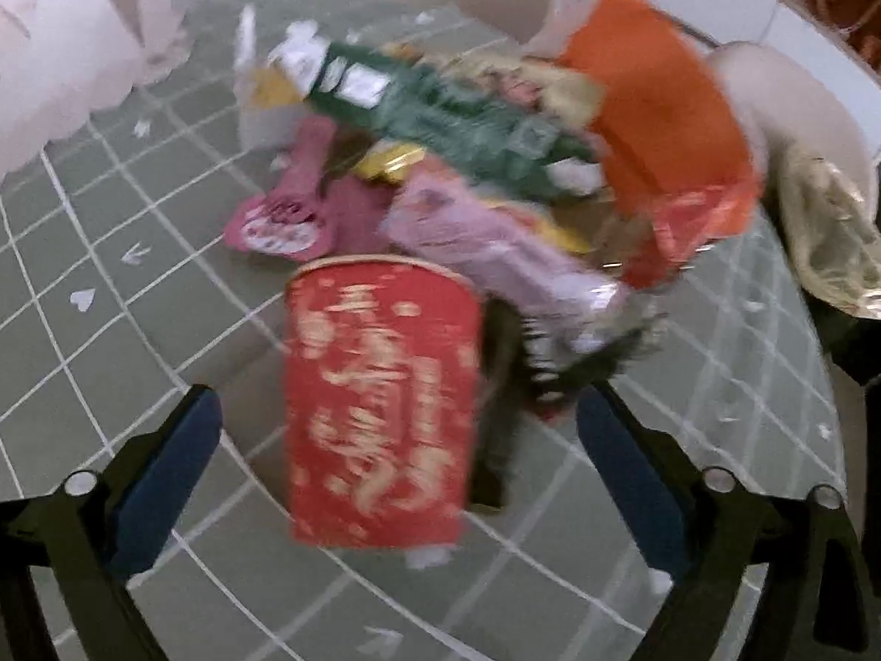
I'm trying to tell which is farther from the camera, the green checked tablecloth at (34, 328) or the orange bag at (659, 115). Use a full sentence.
Depth comparison of the green checked tablecloth at (34, 328) and the orange bag at (659, 115): the farther is the orange bag.
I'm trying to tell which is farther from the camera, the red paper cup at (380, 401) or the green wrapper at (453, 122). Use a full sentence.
Depth comparison of the red paper cup at (380, 401) and the green wrapper at (453, 122): the farther is the green wrapper.
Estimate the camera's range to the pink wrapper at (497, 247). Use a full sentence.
From the viewpoint of this photo, the pink wrapper at (497, 247) is 17.9 centimetres away.
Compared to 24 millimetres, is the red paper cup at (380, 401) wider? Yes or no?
Yes
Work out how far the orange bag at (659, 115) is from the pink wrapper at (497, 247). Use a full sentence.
The vector from the orange bag at (659, 115) to the pink wrapper at (497, 247) has a length of 11.3 centimetres.
